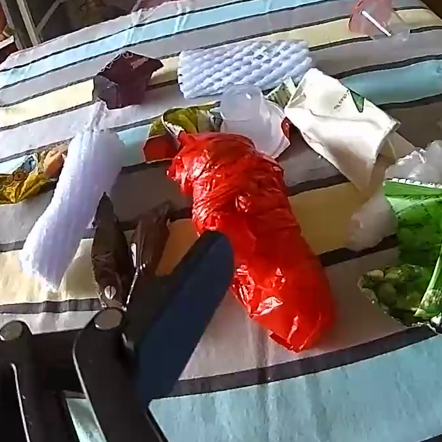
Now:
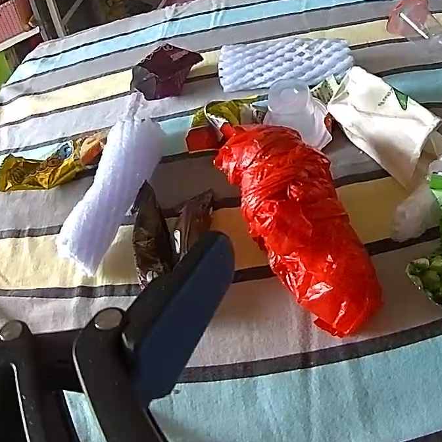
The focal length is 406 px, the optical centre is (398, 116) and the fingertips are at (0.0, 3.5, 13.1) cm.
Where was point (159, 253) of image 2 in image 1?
[118, 267]
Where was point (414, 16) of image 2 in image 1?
[377, 13]
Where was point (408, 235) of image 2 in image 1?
[363, 244]
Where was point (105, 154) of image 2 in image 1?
[65, 167]
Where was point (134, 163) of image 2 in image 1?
[92, 175]
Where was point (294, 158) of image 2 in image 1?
[242, 167]
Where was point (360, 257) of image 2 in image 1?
[310, 270]
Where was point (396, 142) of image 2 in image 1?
[352, 146]
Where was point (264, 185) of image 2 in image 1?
[212, 197]
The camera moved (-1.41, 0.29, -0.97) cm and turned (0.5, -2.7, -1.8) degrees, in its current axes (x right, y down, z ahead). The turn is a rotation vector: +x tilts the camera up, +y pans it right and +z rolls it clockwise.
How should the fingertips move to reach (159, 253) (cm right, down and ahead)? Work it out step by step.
Match in image 1: (118, 267)
Lens distortion: too large to triangulate
Depth by eye: about 17.6 cm
Right of the camera: about -12.5 cm
Down from the camera: about 7.1 cm
Offset = (right, down, depth) - fingertips = (-12.5, 7.1, 17.6) - (0.0, 3.5, 13.1) = (-12.5, 3.6, 4.5) cm
Is that point where the fingertips would close? no
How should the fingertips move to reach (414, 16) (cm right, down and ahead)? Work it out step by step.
Match in image 1: (377, 13)
Lens distortion: too large to triangulate
Depth by eye: about 34.8 cm
Right of the camera: about 1.4 cm
Down from the camera: about -8.8 cm
Offset = (right, down, depth) - fingertips = (1.4, -8.8, 34.8) - (0.0, 3.5, 13.1) = (1.4, -12.3, 21.7) cm
Is that point where the fingertips would close? no
